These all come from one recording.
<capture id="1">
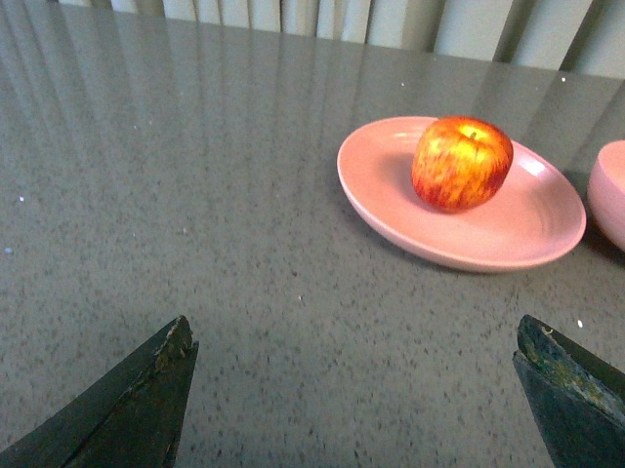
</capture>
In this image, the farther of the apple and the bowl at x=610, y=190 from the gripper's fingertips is the bowl.
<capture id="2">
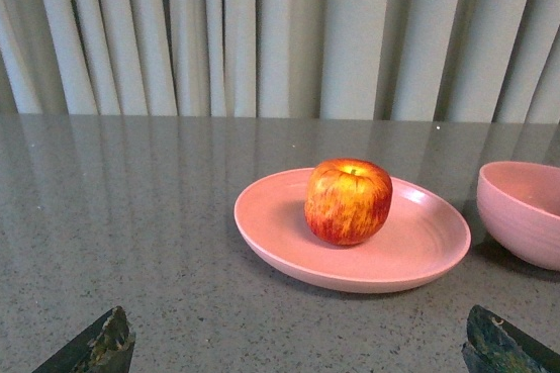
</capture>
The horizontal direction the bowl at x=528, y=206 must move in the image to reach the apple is left.
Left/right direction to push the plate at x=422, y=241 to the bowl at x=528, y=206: right.
